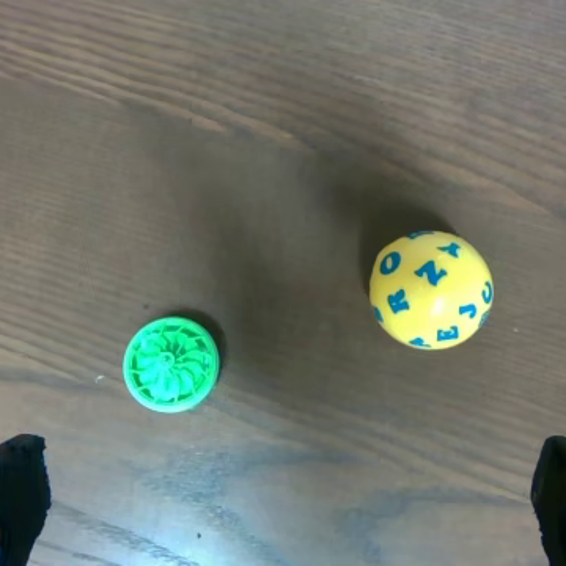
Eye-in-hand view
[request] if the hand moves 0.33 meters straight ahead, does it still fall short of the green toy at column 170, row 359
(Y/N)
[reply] N
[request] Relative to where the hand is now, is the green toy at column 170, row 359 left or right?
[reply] Left for the green toy at column 170, row 359.
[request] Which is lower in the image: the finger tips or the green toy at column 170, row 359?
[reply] The finger tips are lower in the image.
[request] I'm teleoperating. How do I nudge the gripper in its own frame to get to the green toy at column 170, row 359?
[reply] It's 0.061 meters left, 0.086 meters down and 0.159 meters forward in the gripper's frame.
